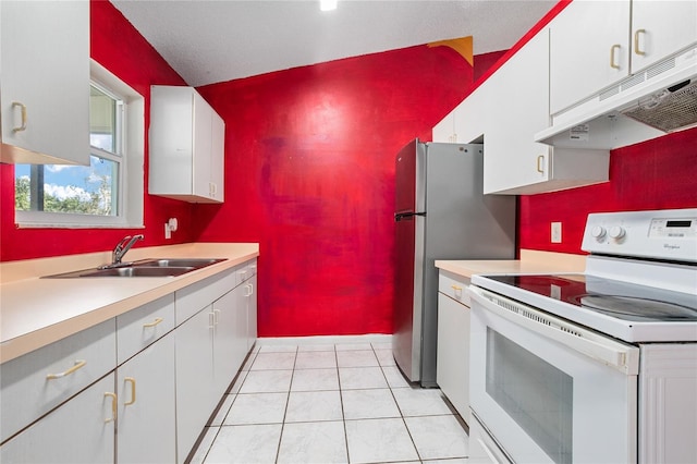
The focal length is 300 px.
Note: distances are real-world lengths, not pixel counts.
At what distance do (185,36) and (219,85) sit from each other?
2.31 feet

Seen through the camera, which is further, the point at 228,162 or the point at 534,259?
the point at 228,162

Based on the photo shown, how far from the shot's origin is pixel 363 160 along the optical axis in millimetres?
2971

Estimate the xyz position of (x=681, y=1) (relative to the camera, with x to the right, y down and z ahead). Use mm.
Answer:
(1016, -704, 925)

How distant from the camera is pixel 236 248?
284cm

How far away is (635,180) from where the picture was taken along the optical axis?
1.33 metres

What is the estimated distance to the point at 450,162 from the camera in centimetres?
208

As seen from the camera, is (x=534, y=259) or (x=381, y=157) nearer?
(x=534, y=259)

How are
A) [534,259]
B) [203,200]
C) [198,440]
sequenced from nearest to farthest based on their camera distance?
[198,440], [534,259], [203,200]

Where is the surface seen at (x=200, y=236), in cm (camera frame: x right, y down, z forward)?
(-142, 5, 292)

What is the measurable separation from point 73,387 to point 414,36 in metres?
3.26

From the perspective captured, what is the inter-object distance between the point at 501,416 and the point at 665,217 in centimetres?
91

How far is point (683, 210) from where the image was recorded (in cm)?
102

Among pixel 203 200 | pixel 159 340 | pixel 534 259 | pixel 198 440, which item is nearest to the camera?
pixel 159 340

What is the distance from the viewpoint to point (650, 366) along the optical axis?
0.61 metres

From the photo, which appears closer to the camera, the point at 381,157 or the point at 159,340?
the point at 159,340

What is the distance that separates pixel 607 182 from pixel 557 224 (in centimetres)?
36

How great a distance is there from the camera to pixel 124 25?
6.37ft

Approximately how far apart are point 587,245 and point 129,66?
2.85 meters

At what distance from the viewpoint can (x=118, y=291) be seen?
101 cm

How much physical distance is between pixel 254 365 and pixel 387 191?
1964mm

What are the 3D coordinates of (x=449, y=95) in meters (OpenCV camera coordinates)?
(1.01, -1.36, 3.02)

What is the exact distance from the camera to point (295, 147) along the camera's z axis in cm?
294
